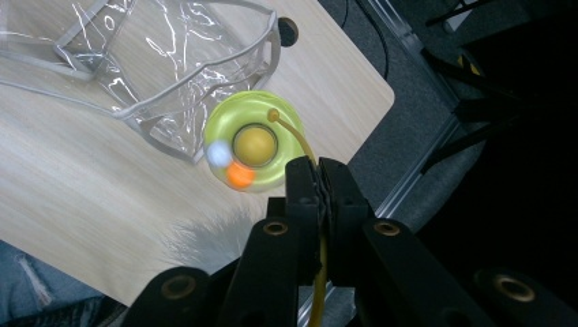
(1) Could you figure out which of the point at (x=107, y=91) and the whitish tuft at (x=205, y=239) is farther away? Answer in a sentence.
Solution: The whitish tuft at (x=205, y=239) is further away.
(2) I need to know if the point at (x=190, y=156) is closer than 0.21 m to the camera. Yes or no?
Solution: No
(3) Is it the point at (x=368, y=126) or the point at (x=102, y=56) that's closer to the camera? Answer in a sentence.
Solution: I'd say the point at (x=102, y=56).
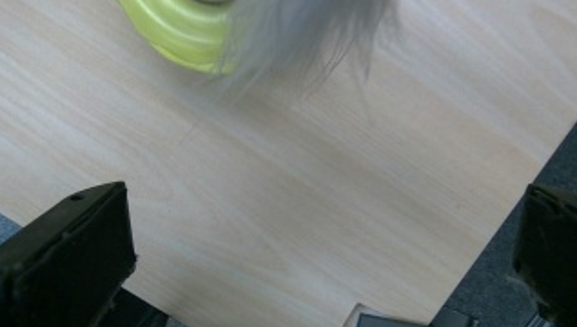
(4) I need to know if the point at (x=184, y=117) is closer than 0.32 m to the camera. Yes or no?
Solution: Yes
